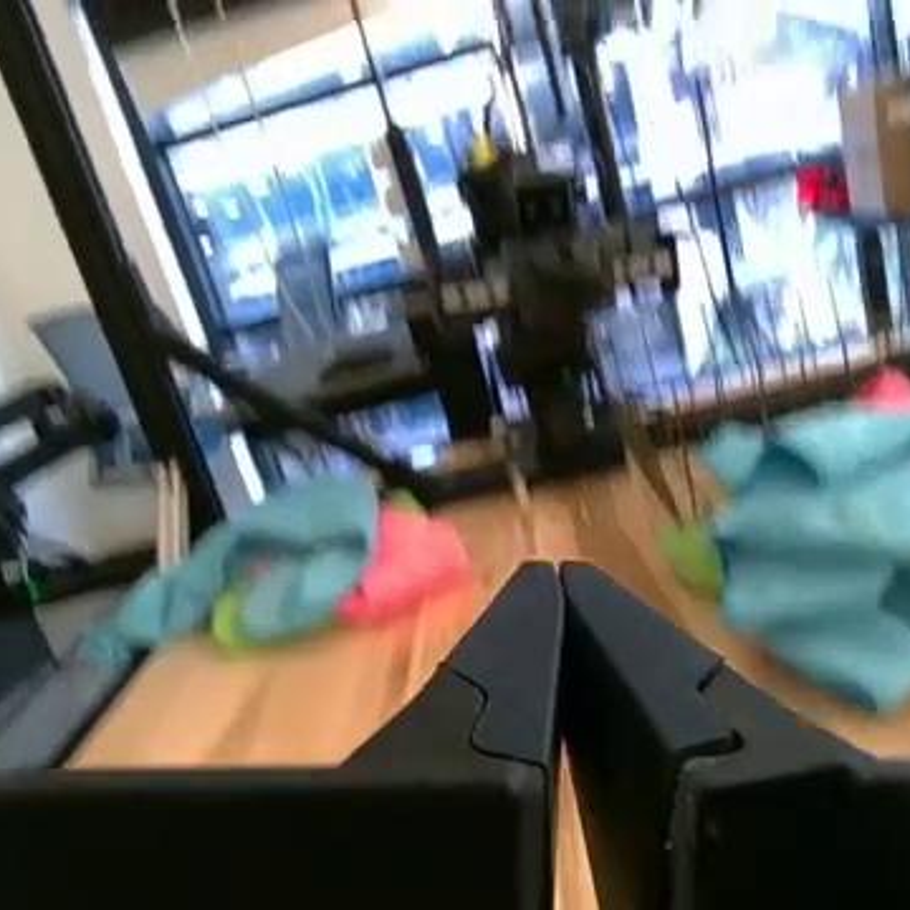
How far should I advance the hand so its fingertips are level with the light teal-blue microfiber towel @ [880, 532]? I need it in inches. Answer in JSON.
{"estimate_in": 9.9}
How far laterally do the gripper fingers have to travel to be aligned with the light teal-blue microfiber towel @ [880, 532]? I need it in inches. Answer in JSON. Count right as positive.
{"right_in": 6.8}
